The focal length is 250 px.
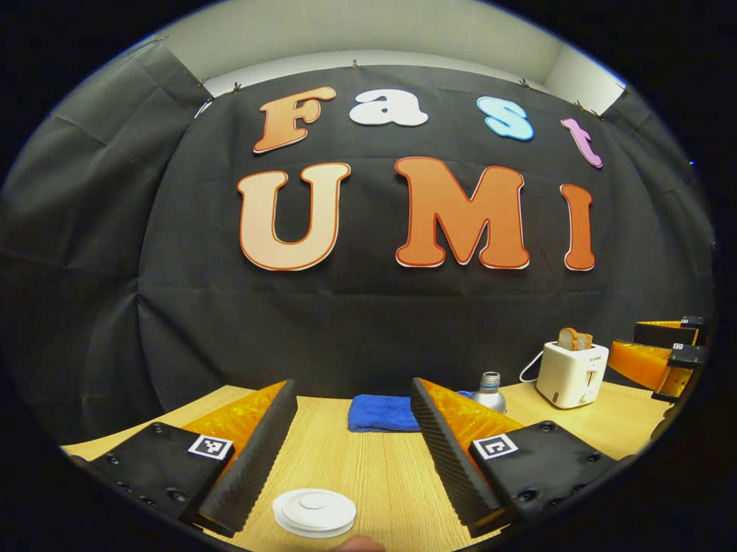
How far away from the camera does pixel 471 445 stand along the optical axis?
0.204 feet

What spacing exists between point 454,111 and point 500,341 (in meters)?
0.779

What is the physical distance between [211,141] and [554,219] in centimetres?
113.5

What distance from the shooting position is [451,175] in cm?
55.7

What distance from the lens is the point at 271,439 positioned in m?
0.078

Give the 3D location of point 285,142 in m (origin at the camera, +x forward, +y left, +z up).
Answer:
(0.609, 0.239, 0.462)

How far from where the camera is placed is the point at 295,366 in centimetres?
58.4

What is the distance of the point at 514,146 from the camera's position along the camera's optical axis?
55.9cm

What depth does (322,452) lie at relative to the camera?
12.85 inches

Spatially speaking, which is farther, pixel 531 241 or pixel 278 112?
pixel 278 112

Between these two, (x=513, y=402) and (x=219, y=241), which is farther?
(x=219, y=241)

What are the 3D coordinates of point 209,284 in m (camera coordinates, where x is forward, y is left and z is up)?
(0.569, 0.432, -0.023)

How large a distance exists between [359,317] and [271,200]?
42.3 cm

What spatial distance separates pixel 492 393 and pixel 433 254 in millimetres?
380

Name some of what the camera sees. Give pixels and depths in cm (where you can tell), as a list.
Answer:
- white toaster (573, 372)
- folded blue cloth (383, 412): 46.0 cm

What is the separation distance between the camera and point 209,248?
57.8cm

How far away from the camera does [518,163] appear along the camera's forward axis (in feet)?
1.826

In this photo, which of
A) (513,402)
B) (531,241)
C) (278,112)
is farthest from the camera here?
(278,112)
